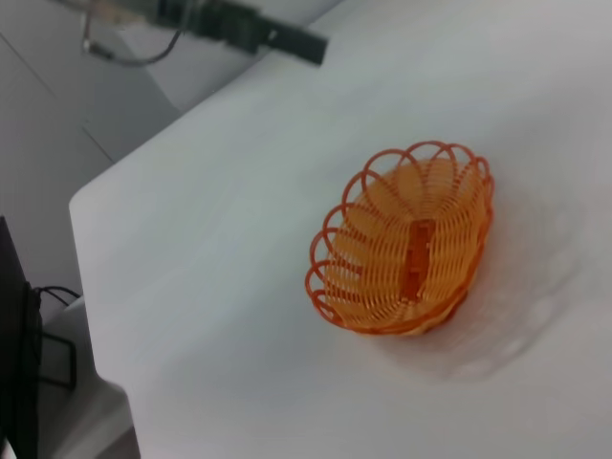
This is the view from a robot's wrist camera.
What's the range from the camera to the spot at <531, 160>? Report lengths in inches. It's roughly 17.2 inches from the lens.
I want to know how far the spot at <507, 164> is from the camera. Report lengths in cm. Estimated at 44.5 centimetres.
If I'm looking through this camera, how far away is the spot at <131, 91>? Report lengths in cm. Close to 108.5 centimetres.
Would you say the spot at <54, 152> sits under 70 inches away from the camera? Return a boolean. True
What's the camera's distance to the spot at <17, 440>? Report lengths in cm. 75.1 centimetres from the camera.
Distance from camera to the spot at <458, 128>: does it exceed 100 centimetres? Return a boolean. False
